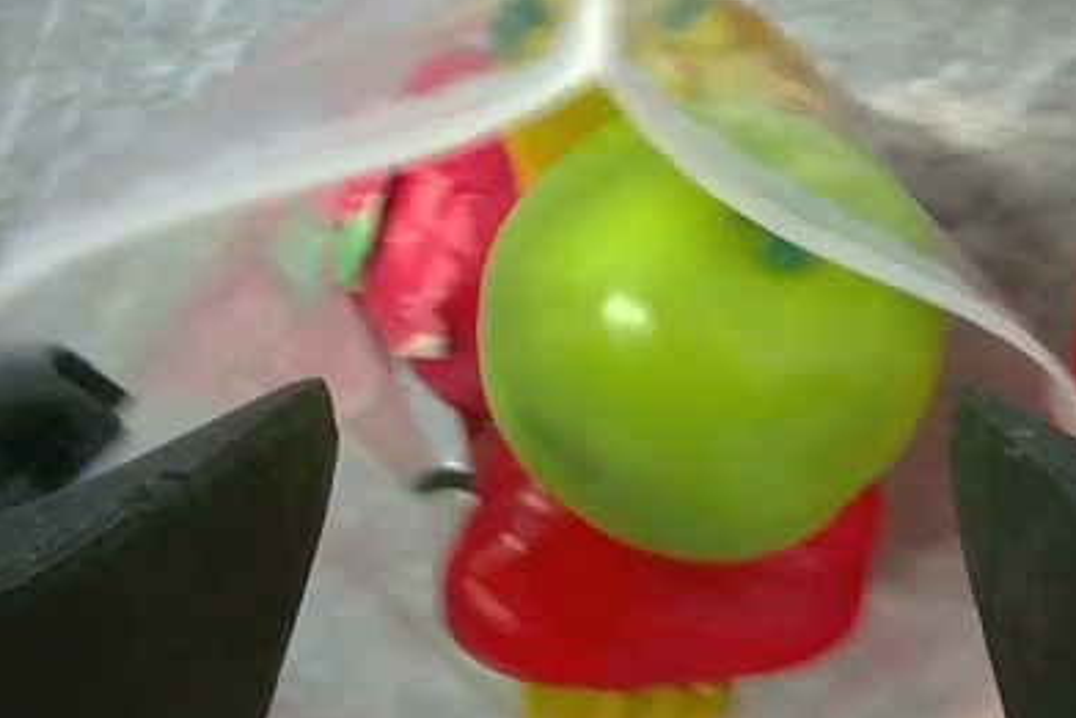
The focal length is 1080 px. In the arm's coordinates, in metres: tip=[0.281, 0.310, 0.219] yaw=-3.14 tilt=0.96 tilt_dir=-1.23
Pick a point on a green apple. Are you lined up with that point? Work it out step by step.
Green apple: at (703, 383)
Going straight down, the gripper lands at: (707, 399)
Error right in the image ≈ 0.000 m
Error up in the image ≈ 0.003 m
Image right, in the arm's axes = (cos(yaw), sin(yaw)) = (cos(-3.14), sin(-3.14)) = (-1.000, -0.002)
Image up, in the arm's axes = (-sin(yaw), cos(yaw)) = (0.002, -1.000)
Move = error right · image right + error up · image up = 0.000 · (-1.000, -0.002) + 0.003 · (0.002, -1.000) = (0.000, -0.003) m
Goal = tip + move = (0.281, 0.310) + (0.000, -0.003) = (0.281, 0.307) m
Length of the move = √(0.000² + (-0.003)²) = 0.003 m
Lined up (within 0.02 m)? 0.003 < 0.02, so yes
